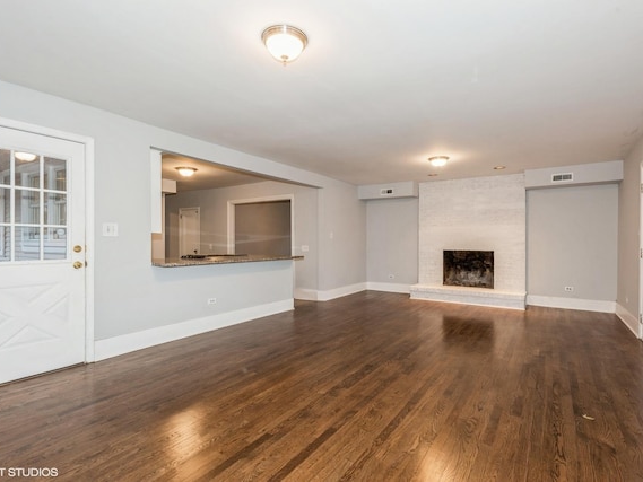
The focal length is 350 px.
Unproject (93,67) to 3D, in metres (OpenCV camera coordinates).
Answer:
(-1.72, -1.31, 2.67)

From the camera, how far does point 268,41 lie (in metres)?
2.19

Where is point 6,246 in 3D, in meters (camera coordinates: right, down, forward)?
(-2.66, 0.05, 3.00)

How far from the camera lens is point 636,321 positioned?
177 inches

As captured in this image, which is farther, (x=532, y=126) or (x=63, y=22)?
(x=532, y=126)

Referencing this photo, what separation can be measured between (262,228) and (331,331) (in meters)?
5.54

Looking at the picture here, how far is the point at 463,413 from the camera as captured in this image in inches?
96.0

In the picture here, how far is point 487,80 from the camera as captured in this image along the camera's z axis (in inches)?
110

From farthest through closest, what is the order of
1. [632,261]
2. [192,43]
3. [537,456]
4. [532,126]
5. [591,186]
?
1. [591,186]
2. [632,261]
3. [532,126]
4. [192,43]
5. [537,456]

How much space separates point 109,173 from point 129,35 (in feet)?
5.86

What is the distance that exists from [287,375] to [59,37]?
118 inches

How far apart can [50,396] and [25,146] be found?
83.0 inches

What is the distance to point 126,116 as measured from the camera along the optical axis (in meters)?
3.73

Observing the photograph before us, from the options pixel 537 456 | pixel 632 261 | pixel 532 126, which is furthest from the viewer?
pixel 632 261

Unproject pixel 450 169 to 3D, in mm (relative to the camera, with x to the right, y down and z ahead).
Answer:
(2305, -1269, 6228)

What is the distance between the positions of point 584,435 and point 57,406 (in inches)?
140

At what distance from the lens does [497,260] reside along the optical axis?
673cm

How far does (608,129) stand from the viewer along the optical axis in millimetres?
3986

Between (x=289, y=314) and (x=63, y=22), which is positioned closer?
(x=63, y=22)

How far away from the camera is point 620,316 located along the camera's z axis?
5.40m

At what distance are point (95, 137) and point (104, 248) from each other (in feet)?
3.66

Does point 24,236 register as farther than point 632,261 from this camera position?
No

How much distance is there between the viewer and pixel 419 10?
197 centimetres
